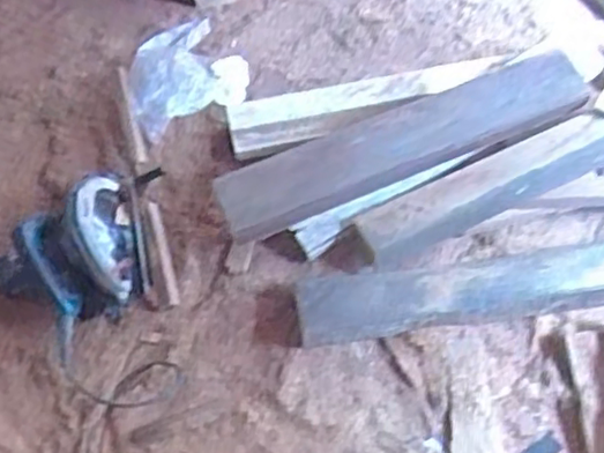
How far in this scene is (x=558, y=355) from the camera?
1.059 metres

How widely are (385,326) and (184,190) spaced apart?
16.70 inches

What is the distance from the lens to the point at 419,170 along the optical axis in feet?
3.710

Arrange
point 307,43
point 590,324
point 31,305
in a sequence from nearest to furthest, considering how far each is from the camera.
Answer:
point 590,324
point 31,305
point 307,43

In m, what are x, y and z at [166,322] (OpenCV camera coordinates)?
(-0.204, 0.146, 1.152)

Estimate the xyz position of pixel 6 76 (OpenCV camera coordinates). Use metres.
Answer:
(-0.543, -0.275, 1.408)

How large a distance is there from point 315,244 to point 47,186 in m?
0.485

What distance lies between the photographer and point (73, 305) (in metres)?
1.093

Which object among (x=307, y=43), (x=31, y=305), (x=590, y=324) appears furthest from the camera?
(x=307, y=43)

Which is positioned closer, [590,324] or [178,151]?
[590,324]

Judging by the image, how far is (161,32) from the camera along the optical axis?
1358 millimetres

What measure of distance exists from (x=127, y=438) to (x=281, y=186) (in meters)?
0.430

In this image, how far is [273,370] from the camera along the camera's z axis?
111.1cm

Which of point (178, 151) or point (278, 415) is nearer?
point (278, 415)

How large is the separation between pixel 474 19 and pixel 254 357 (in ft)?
2.269

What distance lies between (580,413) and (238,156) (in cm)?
64.8

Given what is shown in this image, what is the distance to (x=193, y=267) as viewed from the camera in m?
1.217

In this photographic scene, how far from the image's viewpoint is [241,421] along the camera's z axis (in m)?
1.094

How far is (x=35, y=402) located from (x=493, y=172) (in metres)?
0.758

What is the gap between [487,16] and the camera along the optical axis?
4.233 feet

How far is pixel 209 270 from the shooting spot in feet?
3.930

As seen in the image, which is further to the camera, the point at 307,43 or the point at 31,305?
the point at 307,43

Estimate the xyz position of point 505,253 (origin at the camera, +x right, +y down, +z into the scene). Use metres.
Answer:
(0.316, 0.042, 1.166)
